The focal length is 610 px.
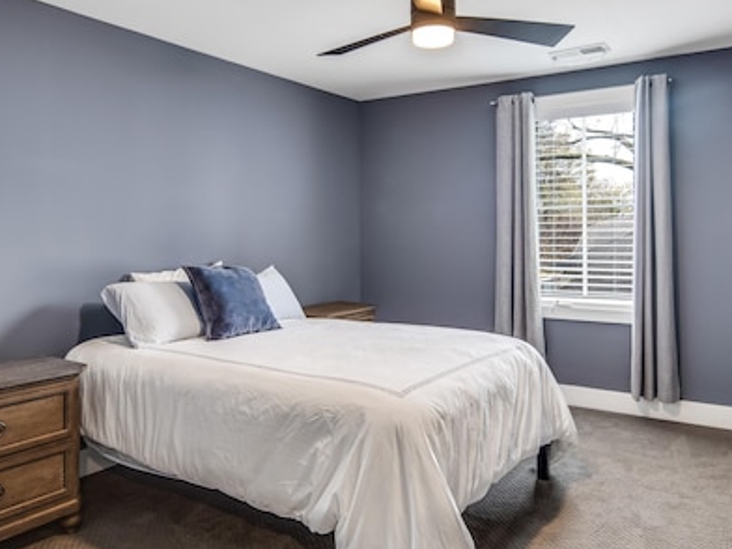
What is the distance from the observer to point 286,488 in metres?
2.15

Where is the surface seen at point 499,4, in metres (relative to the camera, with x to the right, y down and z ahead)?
(0.70, -1.40, 3.10)

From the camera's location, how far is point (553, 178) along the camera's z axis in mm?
4559

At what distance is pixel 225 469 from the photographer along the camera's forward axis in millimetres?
2338

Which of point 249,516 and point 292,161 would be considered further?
point 292,161

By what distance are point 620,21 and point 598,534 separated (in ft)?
8.82

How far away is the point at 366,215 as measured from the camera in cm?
544

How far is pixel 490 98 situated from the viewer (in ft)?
15.5

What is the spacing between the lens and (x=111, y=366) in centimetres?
282

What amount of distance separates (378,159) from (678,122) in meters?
2.43

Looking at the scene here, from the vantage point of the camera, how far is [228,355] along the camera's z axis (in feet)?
8.90

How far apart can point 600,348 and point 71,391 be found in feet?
11.2

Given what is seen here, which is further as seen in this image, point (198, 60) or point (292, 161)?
point (292, 161)

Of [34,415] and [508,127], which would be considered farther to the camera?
[508,127]

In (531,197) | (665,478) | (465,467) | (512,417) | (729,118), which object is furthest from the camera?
(531,197)

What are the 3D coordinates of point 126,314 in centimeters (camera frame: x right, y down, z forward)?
(-118, 20, 308)

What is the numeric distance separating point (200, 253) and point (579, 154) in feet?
9.23

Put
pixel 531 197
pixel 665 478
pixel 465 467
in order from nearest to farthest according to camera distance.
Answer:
pixel 465 467 → pixel 665 478 → pixel 531 197

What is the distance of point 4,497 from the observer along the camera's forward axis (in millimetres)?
2481

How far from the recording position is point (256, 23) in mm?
3422

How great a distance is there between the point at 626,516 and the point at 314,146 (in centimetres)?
347

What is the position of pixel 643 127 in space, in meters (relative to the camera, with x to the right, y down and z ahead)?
(1.87, -0.99, 3.97)

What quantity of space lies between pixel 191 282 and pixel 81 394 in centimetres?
79
